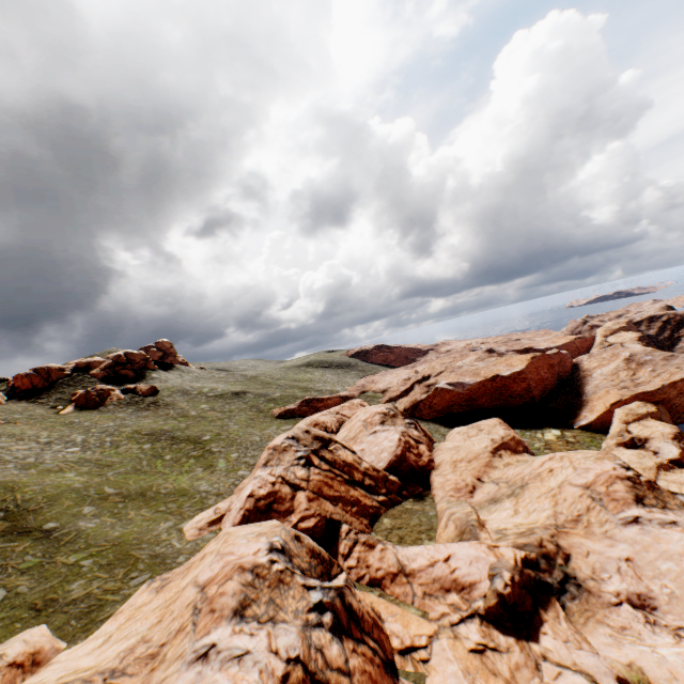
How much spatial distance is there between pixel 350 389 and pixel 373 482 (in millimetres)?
42146

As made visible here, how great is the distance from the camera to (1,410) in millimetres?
51281

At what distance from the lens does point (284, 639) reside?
1412 centimetres

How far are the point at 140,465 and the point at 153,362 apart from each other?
38.8 m

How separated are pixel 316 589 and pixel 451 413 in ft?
159

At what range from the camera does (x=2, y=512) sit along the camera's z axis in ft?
90.7

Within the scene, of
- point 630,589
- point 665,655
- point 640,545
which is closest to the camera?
point 665,655

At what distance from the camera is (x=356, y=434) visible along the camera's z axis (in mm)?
45406

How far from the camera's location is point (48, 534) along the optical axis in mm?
26141

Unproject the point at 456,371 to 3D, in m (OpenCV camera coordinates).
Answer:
(23.14, 5.92, 68.88)

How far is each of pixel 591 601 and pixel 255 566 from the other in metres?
20.1

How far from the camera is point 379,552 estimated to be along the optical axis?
2512cm

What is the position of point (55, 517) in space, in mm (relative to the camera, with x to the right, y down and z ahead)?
(-23507, 14402, 28016)

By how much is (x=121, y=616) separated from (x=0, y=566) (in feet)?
35.3

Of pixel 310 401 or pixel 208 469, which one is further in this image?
pixel 310 401

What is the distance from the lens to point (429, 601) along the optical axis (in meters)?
22.0

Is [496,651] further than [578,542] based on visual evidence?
No

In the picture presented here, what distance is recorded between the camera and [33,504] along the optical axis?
28859mm

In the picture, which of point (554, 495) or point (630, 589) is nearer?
point (630, 589)

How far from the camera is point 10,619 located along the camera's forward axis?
19719 millimetres

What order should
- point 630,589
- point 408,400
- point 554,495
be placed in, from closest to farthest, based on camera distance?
point 630,589 < point 554,495 < point 408,400

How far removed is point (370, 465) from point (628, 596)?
2062 cm

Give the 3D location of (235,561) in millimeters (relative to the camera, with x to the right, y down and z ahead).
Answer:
(-5485, 11329, 17641)
